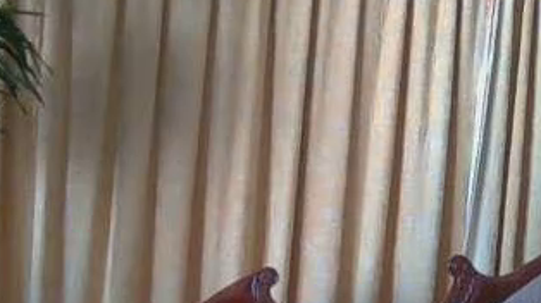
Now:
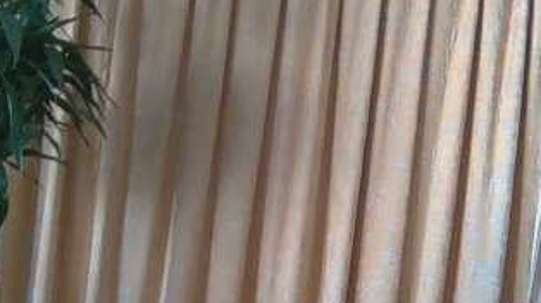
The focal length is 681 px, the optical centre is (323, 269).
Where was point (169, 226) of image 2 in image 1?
[112, 191]
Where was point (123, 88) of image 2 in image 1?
[57, 53]
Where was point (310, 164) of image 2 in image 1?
[251, 125]
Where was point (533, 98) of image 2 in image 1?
[465, 57]
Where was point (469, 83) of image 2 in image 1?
[403, 42]
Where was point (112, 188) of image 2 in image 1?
[52, 155]
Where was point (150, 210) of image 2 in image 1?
[92, 176]
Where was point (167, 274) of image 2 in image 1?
[113, 239]
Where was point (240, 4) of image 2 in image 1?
out of view
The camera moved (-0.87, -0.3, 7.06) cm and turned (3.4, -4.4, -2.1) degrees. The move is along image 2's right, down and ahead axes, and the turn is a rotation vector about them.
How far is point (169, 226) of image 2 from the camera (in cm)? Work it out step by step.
In image 1: (112, 191)
Lens distortion: small
Without the rotation = (112, 191) rotated by (-3.4, 4.4, 2.1) degrees = (171, 226)
Disparity in x = 171 - 169 = 2 px, too small to triangulate
Estimated depth ~ 244.6 cm
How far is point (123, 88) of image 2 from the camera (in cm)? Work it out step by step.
In image 1: (57, 53)
Lens distortion: small
Without the rotation = (57, 53) rotated by (-3.4, 4.4, 2.1) degrees = (126, 93)
Disparity in y = 93 - 88 = 5 px, too small to triangulate
Estimated depth ~ 243.0 cm
